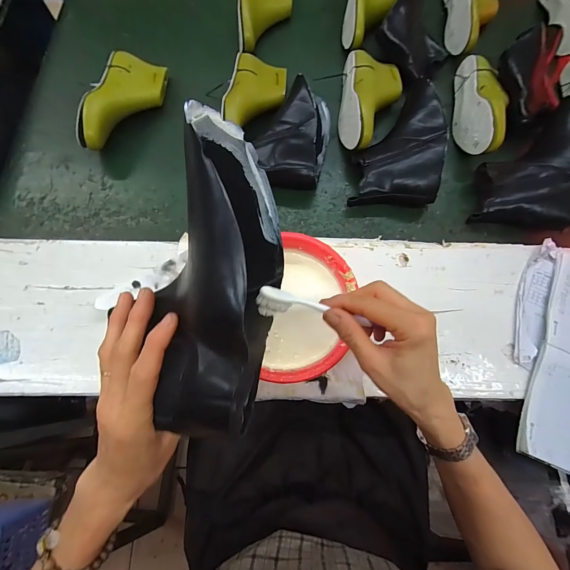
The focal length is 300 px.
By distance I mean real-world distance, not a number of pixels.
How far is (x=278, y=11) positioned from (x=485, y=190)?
58.3cm

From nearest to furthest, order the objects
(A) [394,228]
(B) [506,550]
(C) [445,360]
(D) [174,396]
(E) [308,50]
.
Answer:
(D) [174,396] < (B) [506,550] < (C) [445,360] < (A) [394,228] < (E) [308,50]

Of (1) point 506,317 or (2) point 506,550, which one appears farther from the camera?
(1) point 506,317

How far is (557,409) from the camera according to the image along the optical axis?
417 mm

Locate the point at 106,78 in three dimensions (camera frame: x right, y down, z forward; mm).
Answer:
(-329, -381, 545)

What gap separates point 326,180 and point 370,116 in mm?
127

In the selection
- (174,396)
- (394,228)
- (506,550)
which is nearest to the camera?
(174,396)

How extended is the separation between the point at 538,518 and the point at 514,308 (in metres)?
0.30

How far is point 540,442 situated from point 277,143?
60.2 centimetres

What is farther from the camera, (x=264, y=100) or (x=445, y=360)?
(x=264, y=100)

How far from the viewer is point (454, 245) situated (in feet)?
1.60

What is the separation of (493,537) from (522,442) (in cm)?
18.7

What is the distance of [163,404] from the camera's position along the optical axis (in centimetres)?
22.7

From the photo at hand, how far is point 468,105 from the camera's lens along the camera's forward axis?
566 millimetres

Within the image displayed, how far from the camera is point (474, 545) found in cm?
29.1

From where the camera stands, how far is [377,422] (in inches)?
19.52

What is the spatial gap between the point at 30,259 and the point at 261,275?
42.0 cm

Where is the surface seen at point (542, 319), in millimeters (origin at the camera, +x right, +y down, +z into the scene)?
(390, 52, 448)

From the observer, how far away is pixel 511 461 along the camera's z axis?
50.8 centimetres

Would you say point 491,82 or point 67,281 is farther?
point 491,82

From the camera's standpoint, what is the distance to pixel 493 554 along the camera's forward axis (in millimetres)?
279

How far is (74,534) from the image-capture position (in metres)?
0.25

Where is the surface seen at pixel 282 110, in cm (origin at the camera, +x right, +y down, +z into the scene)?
(-0.4, -33.0, 56.0)
